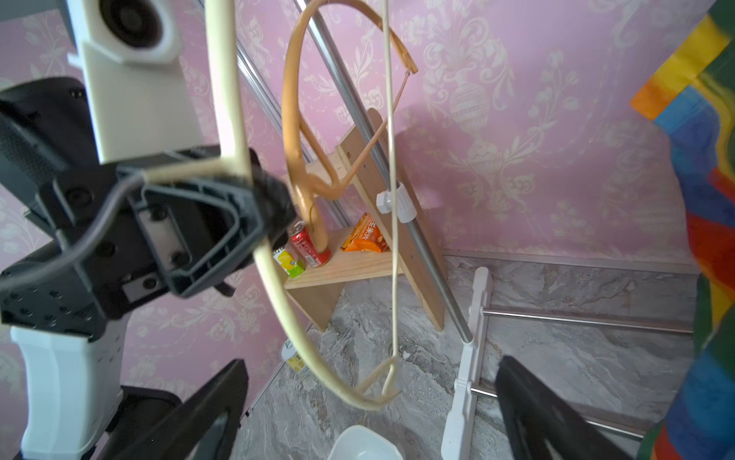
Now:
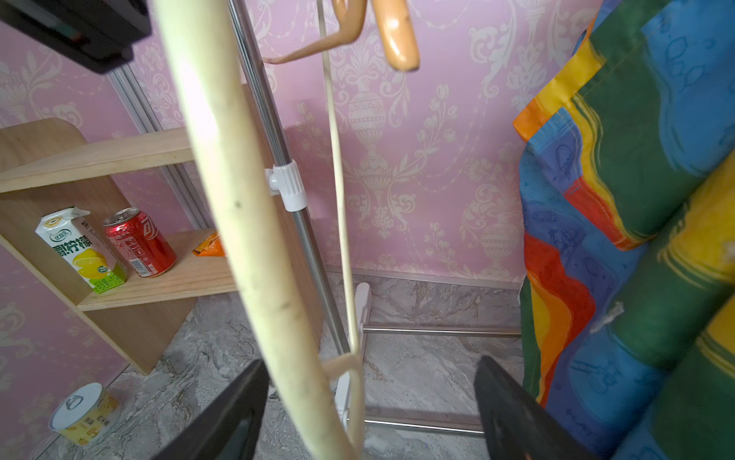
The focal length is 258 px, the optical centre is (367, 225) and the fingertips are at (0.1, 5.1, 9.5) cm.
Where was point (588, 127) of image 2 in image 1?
[724, 107]
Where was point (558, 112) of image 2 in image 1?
[685, 91]
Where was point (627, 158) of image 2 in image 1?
out of view
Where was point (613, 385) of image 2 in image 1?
[715, 402]
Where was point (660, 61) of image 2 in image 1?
out of view
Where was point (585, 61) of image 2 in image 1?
[708, 37]
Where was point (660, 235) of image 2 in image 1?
out of view
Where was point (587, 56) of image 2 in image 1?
[710, 32]
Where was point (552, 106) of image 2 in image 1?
[677, 84]
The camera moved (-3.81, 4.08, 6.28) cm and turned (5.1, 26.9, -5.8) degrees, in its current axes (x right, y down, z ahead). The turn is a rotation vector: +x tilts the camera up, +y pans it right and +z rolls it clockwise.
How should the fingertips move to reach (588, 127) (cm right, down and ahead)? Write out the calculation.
Same point in image 1: (724, 107)
Lens distortion: small
With the camera's turn undone = (724, 107) rotated by (-5.1, -26.9, 5.8) degrees = (501, 187)
Parallax in x = 501 - 588 = -87 px
Pixels from centre = 501 - 367 = 134 px
Depth = (focal length * move right - pixels from centre * move ahead) / parallax = (258 * (-3.81) - 134 * 6.28) / (-87) = (-982.98 - 841.52) / (-87) = -1824.5 / (-87) = 21.0 cm
Right of the camera ≈ 18.0 cm
Down from the camera ≈ -7.4 cm
From the fingertips = (right, down, depth) - fingertips = (18.0, -7.4, 21.0) - (0.1, 5.1, 9.5) = (17.9, -12.5, 11.5) cm
Would the fingertips close on that exact spot? no
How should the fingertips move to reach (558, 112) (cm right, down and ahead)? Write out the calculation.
Same point in image 1: (685, 91)
Lens distortion: small
With the camera's turn undone = (685, 91) rotated by (-5.1, -26.9, 5.8) degrees = (484, 172)
Parallax in x = 484 - 558 = -74 px
Pixels from centre = 484 - 367 = 117 px
Depth = (focal length * move right - pixels from centre * move ahead) / parallax = (258 * (-3.81) - 117 * 6.28) / (-74) = (-982.98 - 734.76) / (-74) = -1717.74 / (-74) = 23.2 cm
Right of the camera ≈ 17.2 cm
Down from the camera ≈ -9.5 cm
From the fingertips = (right, down, depth) - fingertips = (17.2, -9.5, 23.2) - (0.1, 5.1, 9.5) = (17.1, -14.6, 13.7) cm
Would the fingertips close on that exact spot? no
